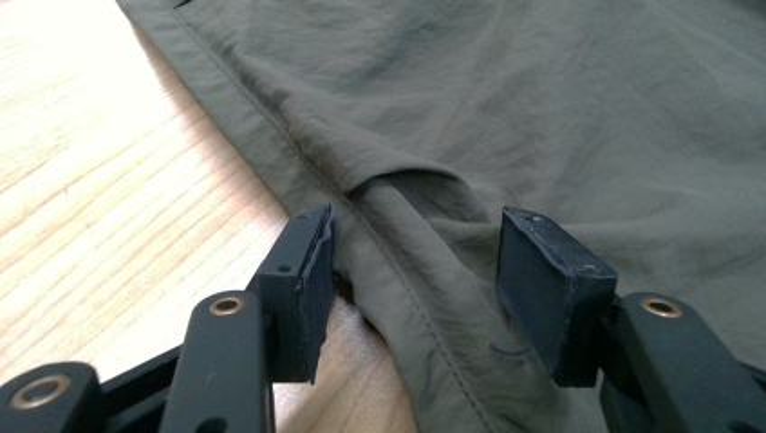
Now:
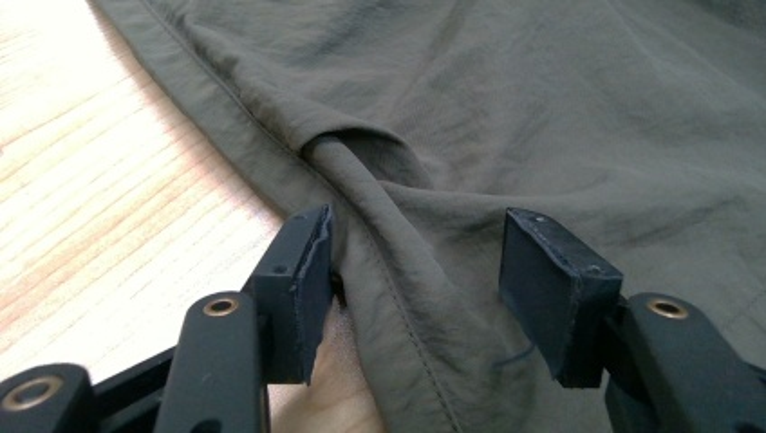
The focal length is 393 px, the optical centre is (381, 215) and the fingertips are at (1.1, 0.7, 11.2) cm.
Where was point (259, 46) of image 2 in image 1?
[305, 73]
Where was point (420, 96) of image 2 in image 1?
[469, 120]
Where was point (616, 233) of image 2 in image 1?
[691, 263]
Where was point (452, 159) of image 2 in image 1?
[506, 185]
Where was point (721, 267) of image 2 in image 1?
out of view
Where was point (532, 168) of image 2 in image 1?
[590, 193]
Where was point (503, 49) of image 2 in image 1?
[556, 69]
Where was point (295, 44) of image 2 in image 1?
[341, 70]
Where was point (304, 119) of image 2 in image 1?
[358, 160]
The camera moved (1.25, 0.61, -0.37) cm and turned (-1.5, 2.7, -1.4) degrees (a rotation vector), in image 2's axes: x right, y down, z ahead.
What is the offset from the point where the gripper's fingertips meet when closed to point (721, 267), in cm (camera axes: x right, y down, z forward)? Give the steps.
Match in image 1: out of view, so can't triangulate
Depth: about 10.7 cm
Right of the camera = (x - centre x) * depth / focal length = (721 - 381) * 10.7 / 393 = 9.3 cm
Down from the camera = (y - centre y) * depth / focal length = (267 - 215) * 10.7 / 393 = 1.4 cm
Offset = (right, down, depth) - fingertips = (9.3, 1.4, 10.7) - (1.1, 0.7, 11.2) = (8.2, 0.7, -0.5) cm
Between the fingers? no
